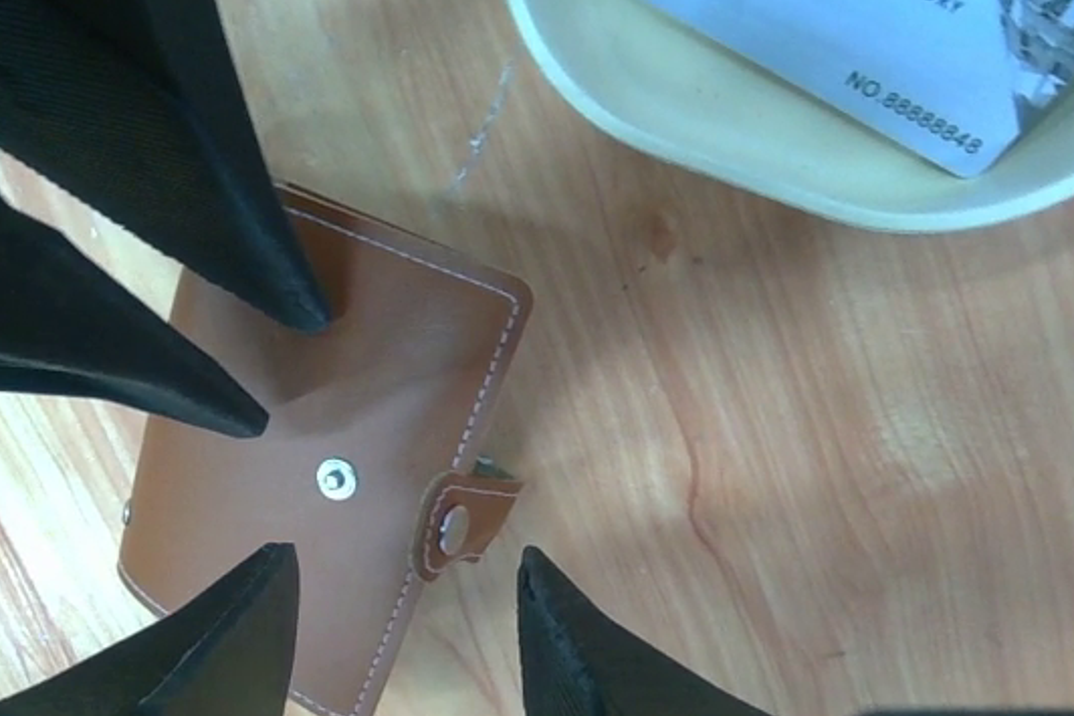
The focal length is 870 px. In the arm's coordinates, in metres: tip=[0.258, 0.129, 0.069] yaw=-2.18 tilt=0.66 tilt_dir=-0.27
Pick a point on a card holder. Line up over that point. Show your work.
Card holder: at (362, 485)
Spot straight below the gripper: (430, 526)
Offset right in the image ≈ -0.017 m
Offset up in the image ≈ 0.005 m
Image right, in the arm's axes = (cos(yaw), sin(yaw)) = (cos(-2.18), sin(-2.18)) = (-0.572, -0.820)
Image up, in the arm's axes = (-sin(yaw), cos(yaw)) = (0.820, -0.572)
Move = offset right · image right + offset up · image up = -0.017 · (-0.572, -0.820) + 0.005 · (0.820, -0.572) = (0.014, 0.011) m
Target = tip + move = (0.258, 0.129) + (0.014, 0.011) = (0.272, 0.140) m
Distance to move = √(0.014² + 0.011²) = 0.018 m
Lined up before the move (within 0.02 m)? 0.018 < 0.02, so yes
